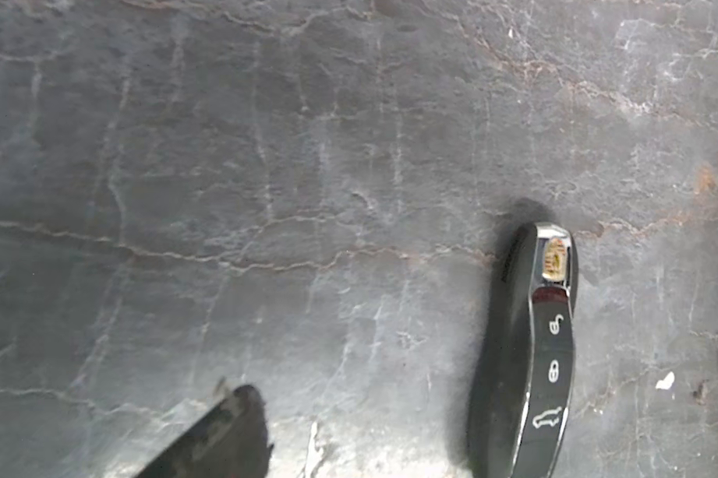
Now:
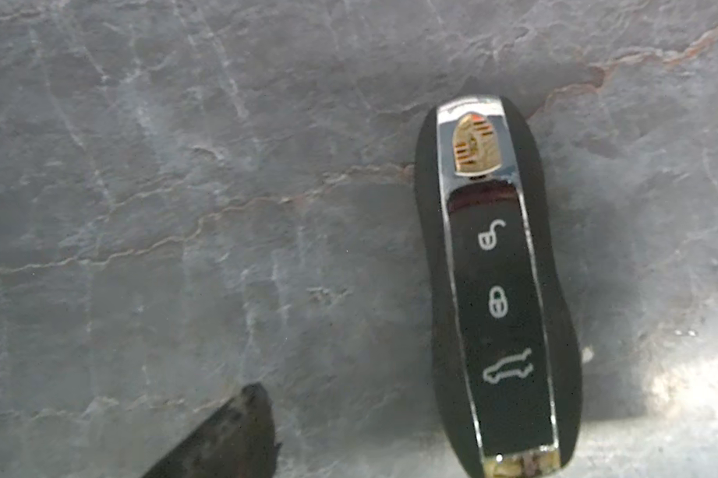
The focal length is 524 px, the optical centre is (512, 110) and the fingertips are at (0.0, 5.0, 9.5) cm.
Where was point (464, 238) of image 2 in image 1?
[541, 322]
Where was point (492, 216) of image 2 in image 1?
[557, 311]
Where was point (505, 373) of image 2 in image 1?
[544, 421]
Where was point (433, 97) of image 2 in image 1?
[517, 211]
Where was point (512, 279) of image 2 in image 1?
[564, 357]
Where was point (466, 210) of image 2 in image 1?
[542, 303]
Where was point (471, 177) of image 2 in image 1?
[550, 281]
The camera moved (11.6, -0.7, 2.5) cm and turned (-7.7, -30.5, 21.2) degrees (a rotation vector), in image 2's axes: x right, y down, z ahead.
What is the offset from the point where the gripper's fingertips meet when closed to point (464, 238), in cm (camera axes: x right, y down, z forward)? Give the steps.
Match in image 1: (541, 322)
Lens distortion: small
Without the rotation = (541, 322) rotated by (7.7, 30.5, -21.2) degrees = (929, 196)
Shift in x = 929 - 464 = 465 px
Pixels from centre = 929 - 512 = 417 px
Depth = (focal length · move right - pixels from centre · move ahead) / shift = (524 · 11.6 - 417 · 2.5) / 465 = (6078.4 - 1042.5) / 465 = 5035.9 / 465 = 10.8 cm
Right of the camera = (x - centre x) · depth / focal length = (464 - 512) · 10.8 / 524 = -1.0 cm
Down from the camera = (y - centre y) · depth / focal length = (238 - 110) · 10.8 / 524 = 2.6 cm
From the fingertips = (right, down, depth) - fingertips = (-1.0, 2.6, 10.8) - (0.0, 5.0, 9.5) = (-1.0, -2.4, 1.3) cm
Is that point where the fingertips would close? no
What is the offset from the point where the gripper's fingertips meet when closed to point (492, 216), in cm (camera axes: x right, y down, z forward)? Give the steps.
Match in image 1: (557, 311)
Lens distortion: small
Without the rotation = (557, 311) rotated by (7.7, 30.5, -21.2) degrees = (948, 179)
Shift in x = 948 - 492 = 456 px
Pixels from centre = 948 - 512 = 436 px
Depth = (focal length · move right - pixels from centre · move ahead) / shift = (524 · 11.6 - 436 · 2.5) / 456 = (6078.4 - 1090) / 456 = 4988.4 / 456 = 10.9 cm
Right of the camera = (x - centre x) · depth / focal length = (492 - 512) · 10.9 / 524 = -0.4 cm
Down from the camera = (y - centre y) · depth / focal length = (216 - 110) · 10.9 / 524 = 2.2 cm
From the fingertips = (right, down, depth) - fingertips = (-0.4, 2.2, 10.9) - (0.0, 5.0, 9.5) = (-0.4, -2.8, 1.4) cm
Is that point where the fingertips would close? no
